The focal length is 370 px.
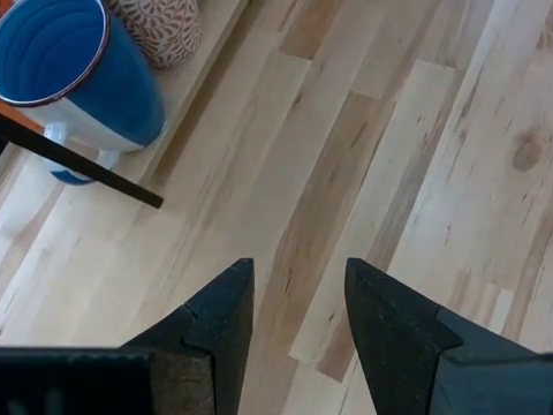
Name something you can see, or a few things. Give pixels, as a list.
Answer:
- blue mug (74, 69)

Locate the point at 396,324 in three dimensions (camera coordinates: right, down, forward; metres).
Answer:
(0.024, 0.023, 0.074)

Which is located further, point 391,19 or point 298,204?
point 391,19

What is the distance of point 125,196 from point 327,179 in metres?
0.191

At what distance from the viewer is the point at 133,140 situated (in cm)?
28.1

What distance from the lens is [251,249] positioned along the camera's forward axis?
316mm

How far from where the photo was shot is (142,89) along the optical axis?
0.263 metres

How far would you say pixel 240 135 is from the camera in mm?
349

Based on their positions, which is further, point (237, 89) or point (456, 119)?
point (237, 89)

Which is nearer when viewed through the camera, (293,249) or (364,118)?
(293,249)

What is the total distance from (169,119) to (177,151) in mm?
47

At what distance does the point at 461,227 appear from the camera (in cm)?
29.0

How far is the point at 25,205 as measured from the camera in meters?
0.373

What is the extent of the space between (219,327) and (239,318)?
0.012m

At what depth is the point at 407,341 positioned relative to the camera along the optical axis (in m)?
0.070

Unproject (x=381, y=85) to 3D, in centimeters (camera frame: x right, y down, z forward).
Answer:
(9.4, -10.9, 33.6)

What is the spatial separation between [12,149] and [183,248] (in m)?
0.236

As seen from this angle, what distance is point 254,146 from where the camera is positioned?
343mm
